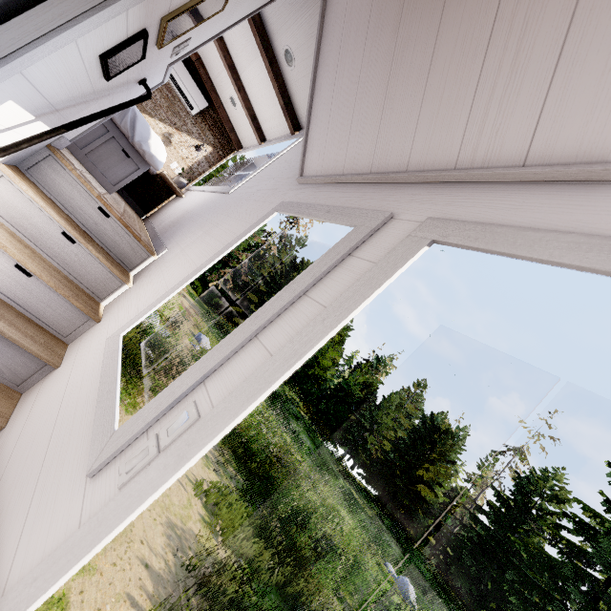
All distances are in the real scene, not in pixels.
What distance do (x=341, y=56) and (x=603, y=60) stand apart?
1.32 meters

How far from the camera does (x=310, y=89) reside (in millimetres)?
1926

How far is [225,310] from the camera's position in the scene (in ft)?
131

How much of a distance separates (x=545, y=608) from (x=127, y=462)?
42.9 m

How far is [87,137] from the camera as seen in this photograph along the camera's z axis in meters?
3.04

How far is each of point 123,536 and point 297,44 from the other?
5962 mm

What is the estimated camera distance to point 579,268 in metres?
0.61

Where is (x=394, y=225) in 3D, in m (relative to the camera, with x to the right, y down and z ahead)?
(0.32, -0.28, 1.09)

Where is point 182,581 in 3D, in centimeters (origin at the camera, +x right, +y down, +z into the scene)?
(-158, 357, 394)

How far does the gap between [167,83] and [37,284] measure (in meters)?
4.67

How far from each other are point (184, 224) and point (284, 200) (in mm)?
1557

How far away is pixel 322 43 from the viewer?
1.84 meters

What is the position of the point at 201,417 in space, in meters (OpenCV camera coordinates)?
(-0.29, 0.32, 0.87)

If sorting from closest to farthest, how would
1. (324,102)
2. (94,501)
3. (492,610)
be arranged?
(94,501) → (324,102) → (492,610)

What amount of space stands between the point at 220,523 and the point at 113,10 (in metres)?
7.19

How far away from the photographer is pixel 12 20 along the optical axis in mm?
912

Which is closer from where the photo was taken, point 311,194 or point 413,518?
point 311,194

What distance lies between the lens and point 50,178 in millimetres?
2160

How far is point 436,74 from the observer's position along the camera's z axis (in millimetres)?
1167

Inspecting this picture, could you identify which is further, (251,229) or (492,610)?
(492,610)

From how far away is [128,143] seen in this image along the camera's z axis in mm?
3197

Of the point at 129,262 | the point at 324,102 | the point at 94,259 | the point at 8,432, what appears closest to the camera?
the point at 8,432

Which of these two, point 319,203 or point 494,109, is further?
point 319,203
